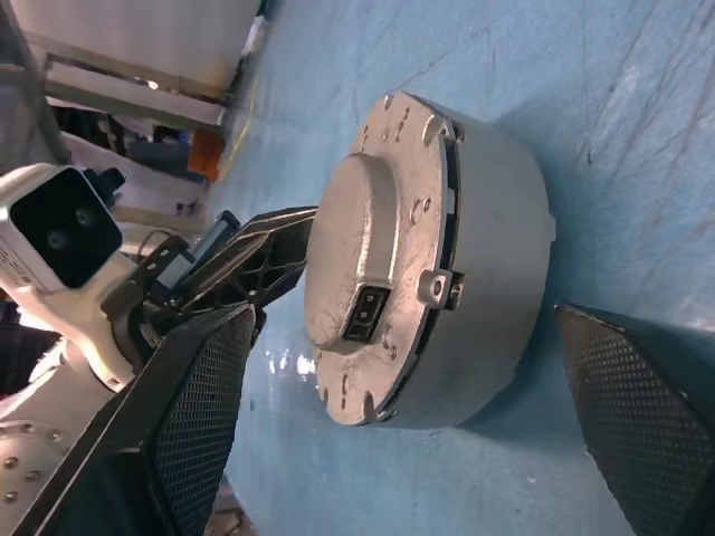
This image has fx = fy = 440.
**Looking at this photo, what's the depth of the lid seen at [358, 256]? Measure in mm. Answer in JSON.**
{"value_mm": 101}

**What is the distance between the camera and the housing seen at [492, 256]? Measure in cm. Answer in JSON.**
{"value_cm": 8.9}

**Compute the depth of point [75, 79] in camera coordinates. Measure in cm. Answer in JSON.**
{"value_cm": 97.5}

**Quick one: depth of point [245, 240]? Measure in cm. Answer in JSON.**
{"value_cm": 15.9}

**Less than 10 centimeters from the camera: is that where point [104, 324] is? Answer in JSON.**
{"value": false}

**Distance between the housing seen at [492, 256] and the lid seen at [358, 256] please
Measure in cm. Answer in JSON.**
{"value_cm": 3.0}

